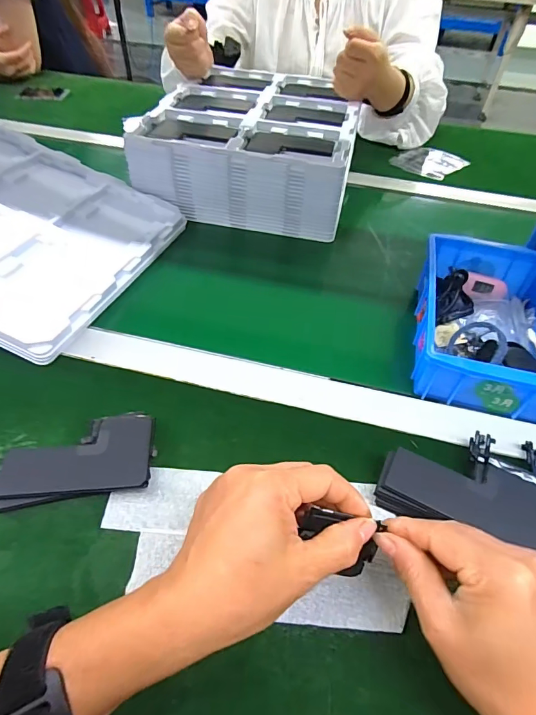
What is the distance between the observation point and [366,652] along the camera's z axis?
0.261m

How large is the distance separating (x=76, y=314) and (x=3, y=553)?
0.223 meters

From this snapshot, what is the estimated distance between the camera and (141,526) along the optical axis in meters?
0.306

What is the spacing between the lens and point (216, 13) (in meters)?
0.844

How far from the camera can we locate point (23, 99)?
2.826 ft

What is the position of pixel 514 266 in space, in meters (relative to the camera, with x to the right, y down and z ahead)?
(0.277, -0.102, 0.473)

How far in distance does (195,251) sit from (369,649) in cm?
48.1

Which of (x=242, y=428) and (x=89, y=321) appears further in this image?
(x=89, y=321)

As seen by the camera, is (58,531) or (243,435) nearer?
(58,531)

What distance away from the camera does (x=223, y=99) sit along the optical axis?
2.097 feet

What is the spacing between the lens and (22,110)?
0.848 m

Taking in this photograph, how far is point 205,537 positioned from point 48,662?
86 mm

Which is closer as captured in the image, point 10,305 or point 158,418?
point 158,418

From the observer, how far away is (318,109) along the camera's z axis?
2.070 feet

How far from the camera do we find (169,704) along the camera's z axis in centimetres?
24.2

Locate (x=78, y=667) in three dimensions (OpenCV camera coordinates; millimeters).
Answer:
(-86, 141, 191)

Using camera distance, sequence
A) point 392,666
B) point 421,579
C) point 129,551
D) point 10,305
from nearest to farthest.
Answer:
point 421,579 < point 392,666 < point 129,551 < point 10,305

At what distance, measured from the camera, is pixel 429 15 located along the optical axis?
784mm

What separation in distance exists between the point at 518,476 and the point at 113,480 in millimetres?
308

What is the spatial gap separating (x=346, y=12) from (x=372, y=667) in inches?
41.24

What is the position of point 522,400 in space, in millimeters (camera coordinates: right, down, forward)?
(221, 37, 364)

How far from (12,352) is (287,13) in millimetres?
877

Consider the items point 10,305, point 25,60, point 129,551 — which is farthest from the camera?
point 25,60
